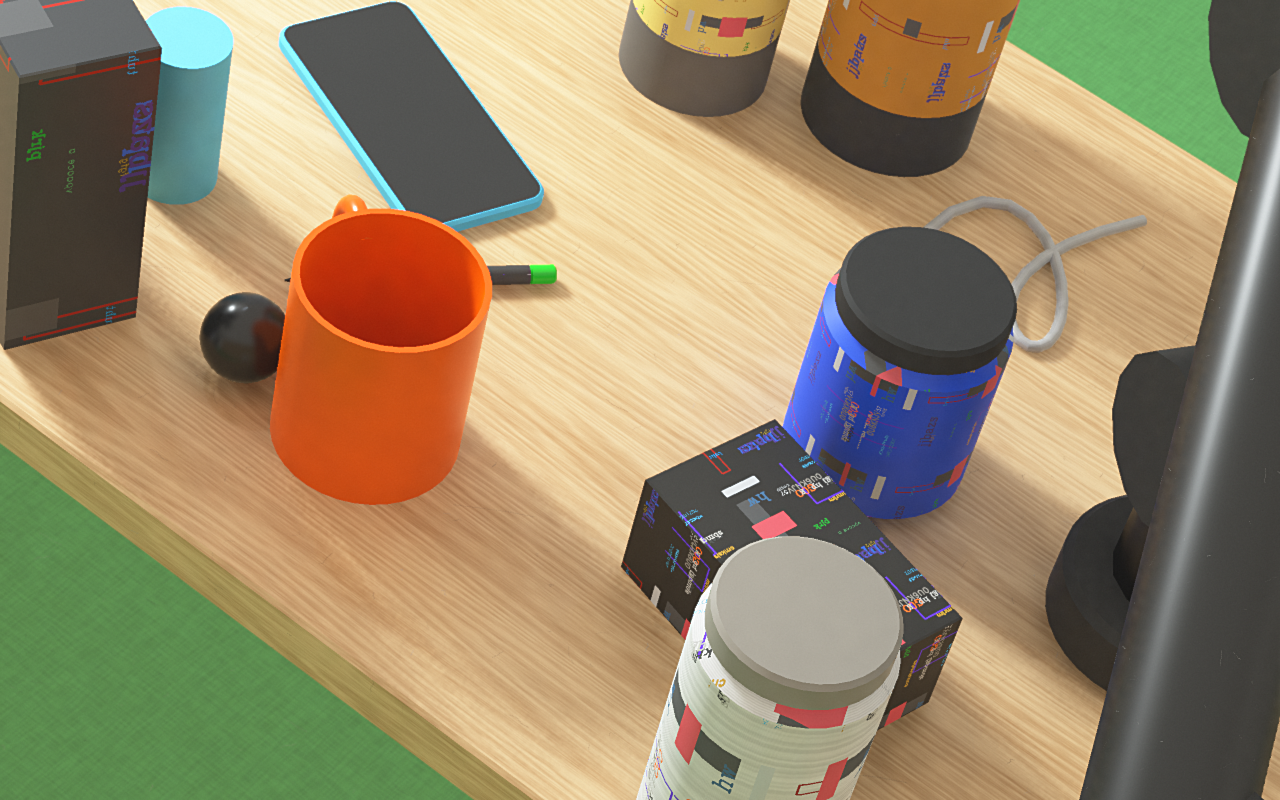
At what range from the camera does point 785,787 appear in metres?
1.204

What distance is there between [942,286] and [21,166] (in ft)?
1.280

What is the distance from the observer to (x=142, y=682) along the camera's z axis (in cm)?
223.0

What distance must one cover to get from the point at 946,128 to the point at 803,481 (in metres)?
0.282

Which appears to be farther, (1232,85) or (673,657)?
(673,657)

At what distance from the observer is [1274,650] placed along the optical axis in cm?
108.8

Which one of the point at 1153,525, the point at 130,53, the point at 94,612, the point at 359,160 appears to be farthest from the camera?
the point at 94,612

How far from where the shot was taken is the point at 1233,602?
1.087m

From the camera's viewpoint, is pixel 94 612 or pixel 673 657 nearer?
pixel 673 657

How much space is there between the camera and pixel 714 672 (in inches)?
46.65

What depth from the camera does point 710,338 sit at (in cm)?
148.5

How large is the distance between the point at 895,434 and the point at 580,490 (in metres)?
0.140

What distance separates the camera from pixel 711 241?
1529 millimetres

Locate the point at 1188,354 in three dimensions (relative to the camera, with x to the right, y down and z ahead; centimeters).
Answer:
(22.1, -1.8, 129.7)

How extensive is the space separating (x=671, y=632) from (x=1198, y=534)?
321 millimetres

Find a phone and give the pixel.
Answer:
(410, 116)

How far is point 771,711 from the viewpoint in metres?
1.177

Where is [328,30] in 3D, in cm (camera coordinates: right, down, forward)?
(-15.2, -18.0, 156.8)
